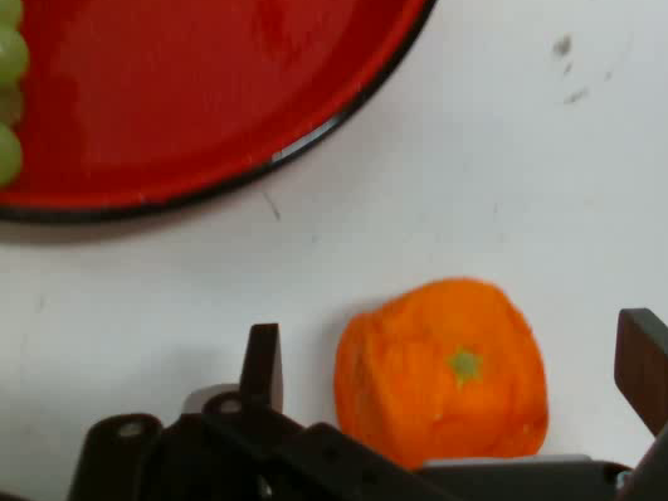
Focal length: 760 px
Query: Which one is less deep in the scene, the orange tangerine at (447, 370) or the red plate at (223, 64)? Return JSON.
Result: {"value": "orange tangerine"}
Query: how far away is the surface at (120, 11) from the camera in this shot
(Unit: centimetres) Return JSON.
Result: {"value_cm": 25.1}
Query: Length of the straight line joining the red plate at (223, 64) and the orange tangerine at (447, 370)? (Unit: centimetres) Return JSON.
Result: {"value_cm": 12.7}
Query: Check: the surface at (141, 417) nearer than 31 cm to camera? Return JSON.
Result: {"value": true}
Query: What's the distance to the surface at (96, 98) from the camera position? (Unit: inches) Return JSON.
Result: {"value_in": 9.5}
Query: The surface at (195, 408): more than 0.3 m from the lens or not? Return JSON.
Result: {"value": false}
